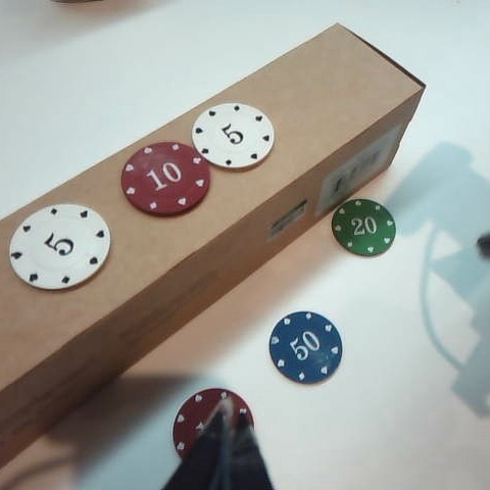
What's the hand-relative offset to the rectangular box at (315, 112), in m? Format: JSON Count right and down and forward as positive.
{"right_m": 0.029, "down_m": -0.026, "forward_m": 0.168}

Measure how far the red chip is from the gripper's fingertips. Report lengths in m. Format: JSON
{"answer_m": 0.139}

